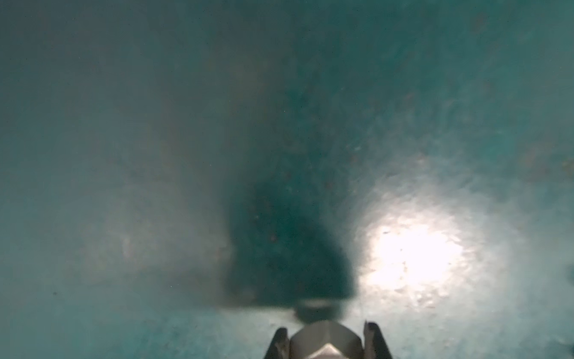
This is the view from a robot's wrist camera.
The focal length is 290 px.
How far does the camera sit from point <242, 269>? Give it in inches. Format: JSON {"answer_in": 4.1}
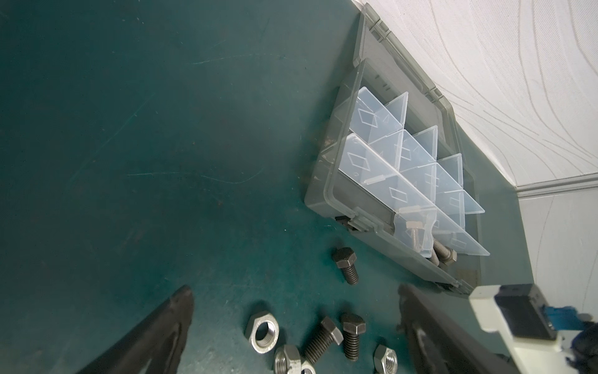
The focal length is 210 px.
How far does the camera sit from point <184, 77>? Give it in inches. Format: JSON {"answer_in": 7.3}
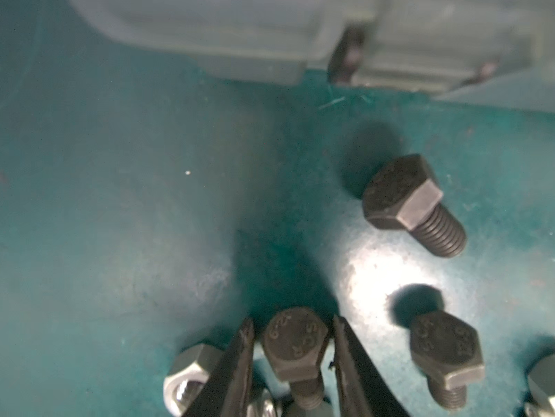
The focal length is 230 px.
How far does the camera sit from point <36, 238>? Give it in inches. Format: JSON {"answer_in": 3.7}
